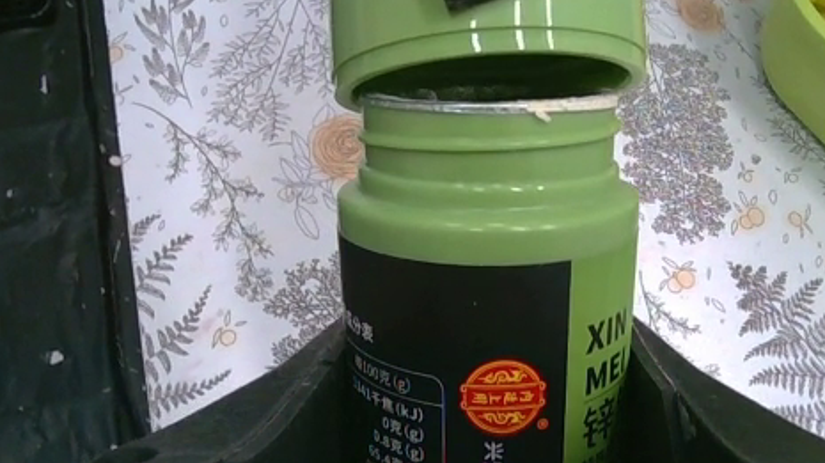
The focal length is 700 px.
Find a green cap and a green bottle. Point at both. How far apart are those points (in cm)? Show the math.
Green cap: pixel (565, 36), depth ≈ 8.9 cm
Green bottle: pixel (490, 213), depth ≈ 9.4 cm
Offset in the image plane ≈ 2.4 cm
Depth offset = 9.4 - 8.9 = 0.5 cm
Straight-line distance = √(offset in the image plane² + depth offset²) = √(2.4² + 0.5²) = 2.5 cm
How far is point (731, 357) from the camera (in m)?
0.36
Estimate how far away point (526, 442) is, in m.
0.10
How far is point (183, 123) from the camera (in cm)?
36.5
